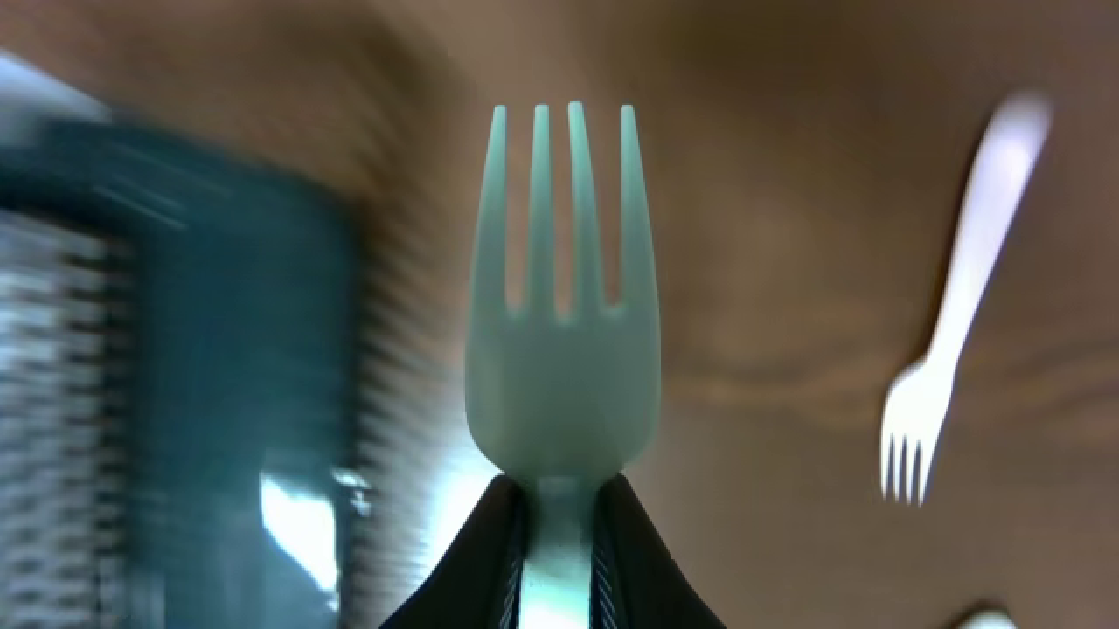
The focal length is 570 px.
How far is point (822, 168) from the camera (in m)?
0.236
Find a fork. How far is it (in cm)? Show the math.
Position in the image: (918, 395)
Edges: (889, 495), (1024, 92)
Size in the image = √((1024 - 889)² + (495 - 92)²) = 425 px
Physical size ≈ 17.9 cm
Distance from the camera = focal length × physical size / size in the image = 570 × 17.9 / 425 = 24.0 cm
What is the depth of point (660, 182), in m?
0.238
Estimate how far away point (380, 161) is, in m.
0.239
